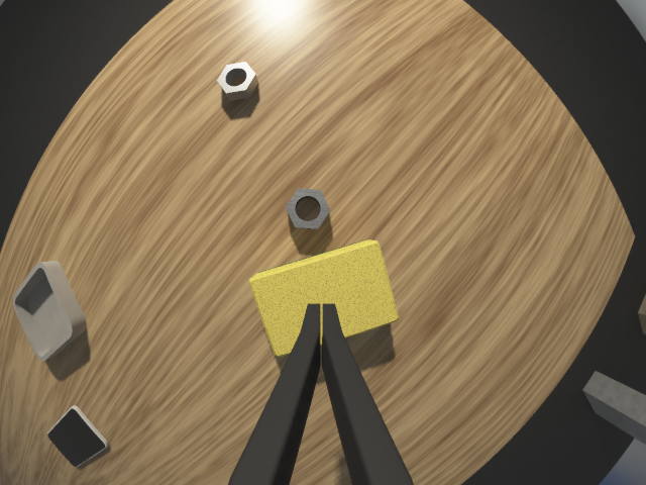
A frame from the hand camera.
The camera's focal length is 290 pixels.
Operator: Which is the far one, the sponge located at (x=322, y=283) or the spot at pixel (x=248, y=428)? Reply in plain English.
Robot: I think the spot at pixel (x=248, y=428).
Operator: How far is the nut located at (x=307, y=194) from me, looking through this camera? [cm] Reply in plain English.
Robot: 23.2 cm, roughly.
Operator: What's the distance from my viewpoint to the phone located at (x=77, y=437)? [cm] Reply in plain English.
Robot: 23.6 cm or so.
Operator: In terms of distance from the camera, does the spot at pixel (x=525, y=51) exceed the spot at pixel (x=240, y=174)? Answer yes or no.
Robot: yes
Operator: Find the distance between the tray located at (x=46, y=311) and the camera. [cm] Reply in plain English.
Robot: 23.6 cm, roughly.
Operator: how far apart the spot at pixel (x=525, y=51) and the nut located at (x=307, y=194)
[cm] Reply in plain English.
Robot: 187.3 cm or so.
